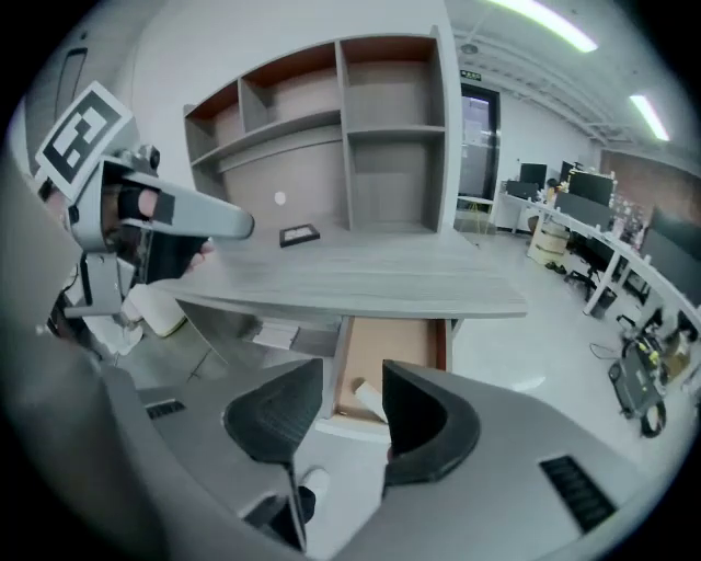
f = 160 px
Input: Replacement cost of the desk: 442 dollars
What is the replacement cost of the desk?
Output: 442 dollars
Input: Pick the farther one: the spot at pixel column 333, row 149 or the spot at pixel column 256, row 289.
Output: spot at pixel column 333, row 149
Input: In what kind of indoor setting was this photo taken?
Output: It was taken in a bright office or lab-like room with white walls and a pale floor.
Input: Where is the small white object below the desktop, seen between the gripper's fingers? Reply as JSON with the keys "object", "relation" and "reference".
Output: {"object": "small white object", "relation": "in", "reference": "open drawer"}
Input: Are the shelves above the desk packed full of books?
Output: No, the shelves above the desk look empty.
